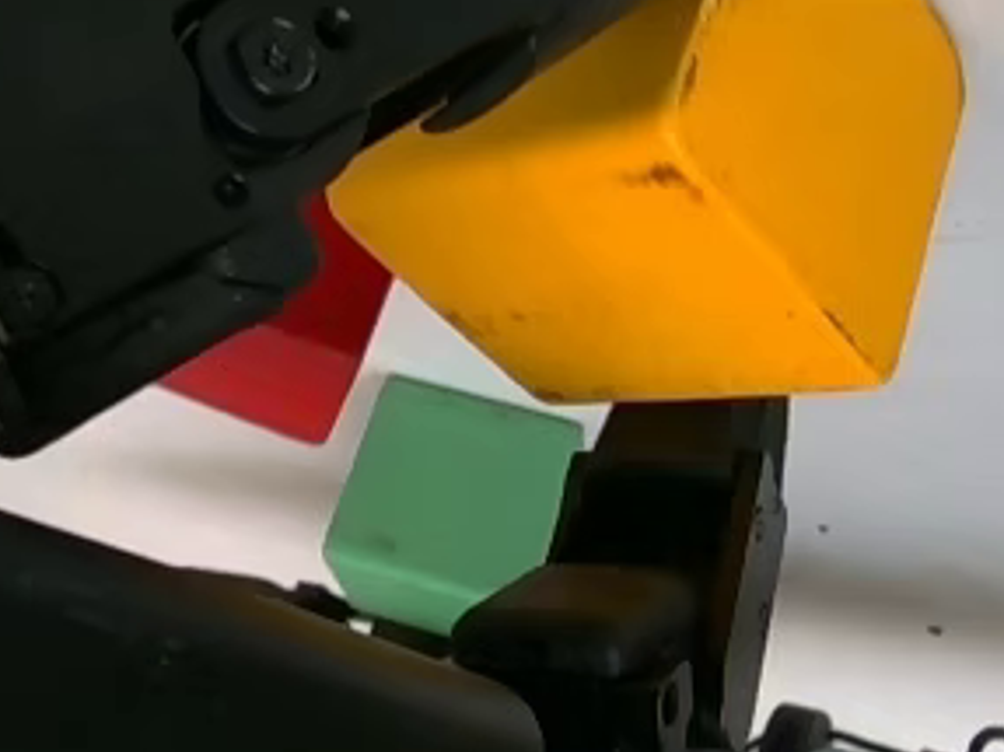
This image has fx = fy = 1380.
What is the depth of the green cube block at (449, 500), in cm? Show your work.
True size ~ 5.5 cm
Edge pixels: (412, 623), (480, 399)
Size in pixels = sqrt((480 - 412)**2 + (623 - 399)**2) = 234 px
Distance = focal length * true size / size in pixels = 1380 * 5.5 / 234 = 32.4 cm
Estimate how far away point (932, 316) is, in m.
0.225
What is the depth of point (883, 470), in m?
0.284
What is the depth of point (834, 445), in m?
0.281
